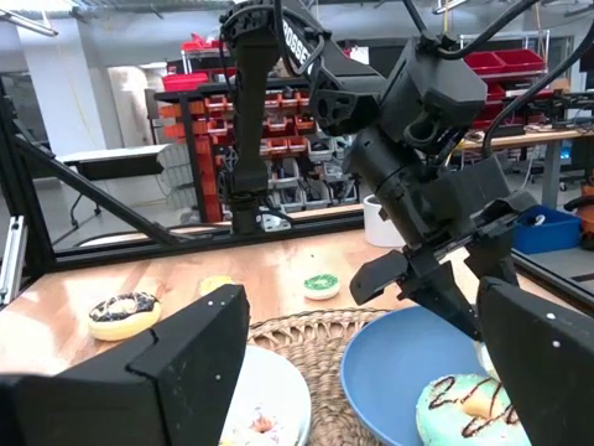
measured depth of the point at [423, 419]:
25.8 cm
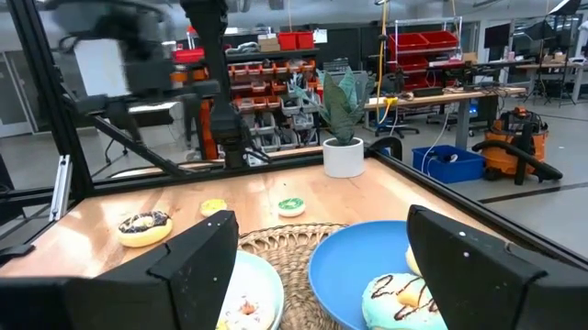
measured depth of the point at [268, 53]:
213.2 cm
